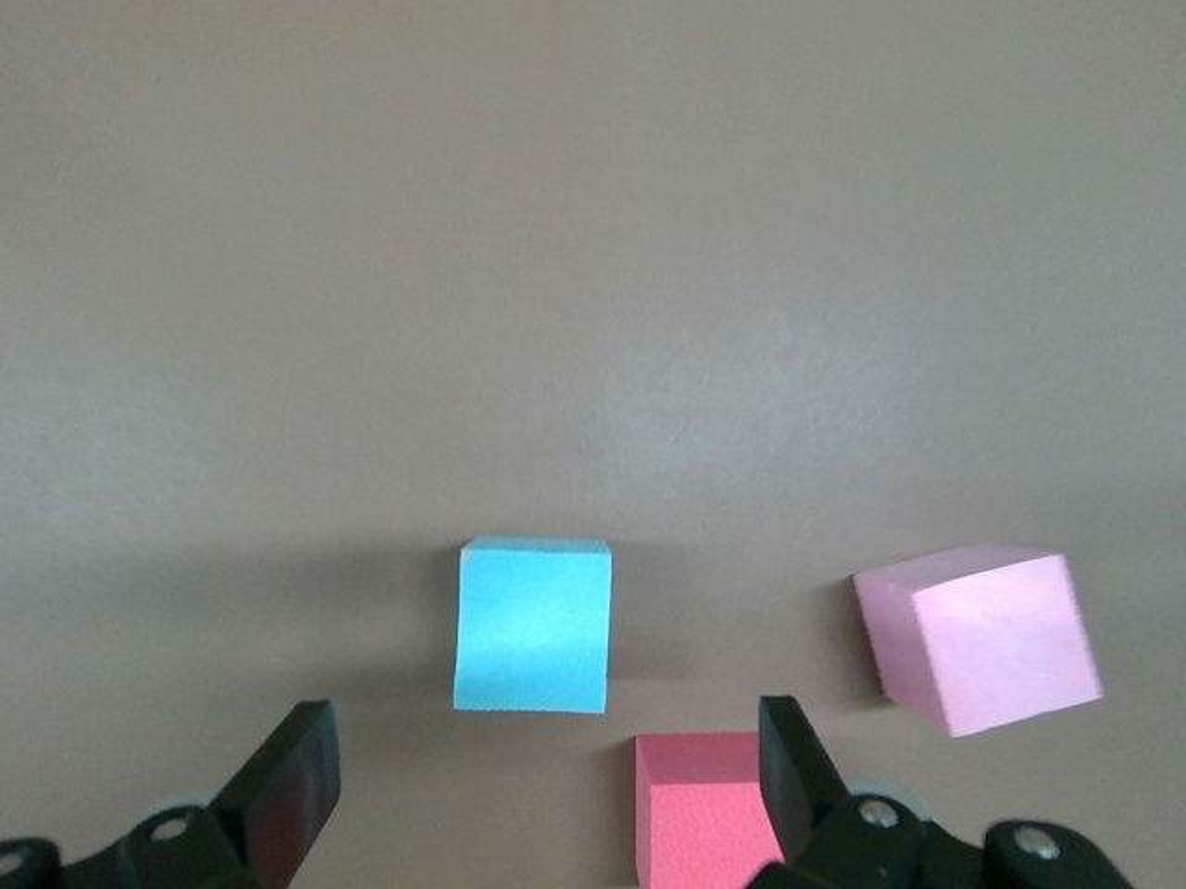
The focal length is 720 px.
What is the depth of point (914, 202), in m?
0.343
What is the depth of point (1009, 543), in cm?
33.8
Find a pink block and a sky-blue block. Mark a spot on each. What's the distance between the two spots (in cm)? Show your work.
Pink block: pixel (977, 634), depth ≈ 27.6 cm
Sky-blue block: pixel (532, 625), depth ≈ 27.1 cm
Offset across the image ≈ 17.2 cm
Depth offset = 27.6 − 27.1 = 0.5 cm
Straight-line distance = √(offset across the image² + depth offset²) = √(17.2² + 0.5²) = 17.2 cm
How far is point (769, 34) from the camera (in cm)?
34.4
